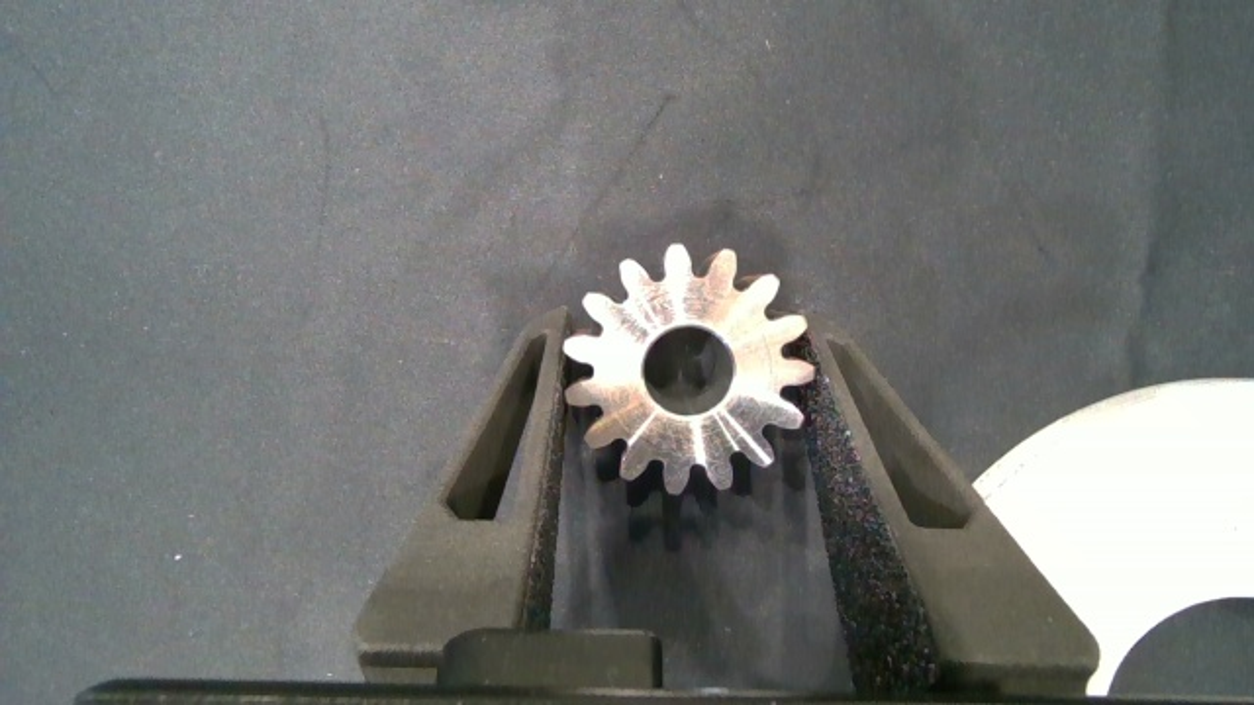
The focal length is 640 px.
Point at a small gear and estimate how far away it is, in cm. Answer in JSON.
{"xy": [694, 371], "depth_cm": 12.4}
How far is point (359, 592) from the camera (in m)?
0.14
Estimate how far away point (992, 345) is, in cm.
13.1
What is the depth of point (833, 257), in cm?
12.9
